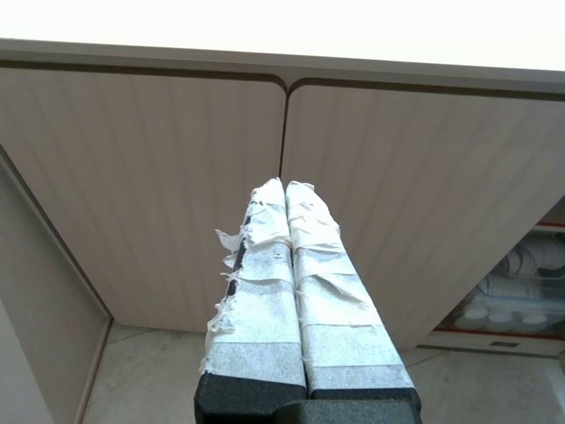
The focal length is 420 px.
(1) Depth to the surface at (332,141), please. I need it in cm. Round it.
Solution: 56 cm.
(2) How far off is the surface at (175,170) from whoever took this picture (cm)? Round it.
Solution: 62 cm.
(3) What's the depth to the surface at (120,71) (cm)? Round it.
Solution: 48 cm.
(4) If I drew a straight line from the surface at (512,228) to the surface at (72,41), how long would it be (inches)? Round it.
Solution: 27 in.
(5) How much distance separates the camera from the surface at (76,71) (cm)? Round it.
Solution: 48 cm.
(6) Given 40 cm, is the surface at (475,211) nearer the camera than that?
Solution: No.
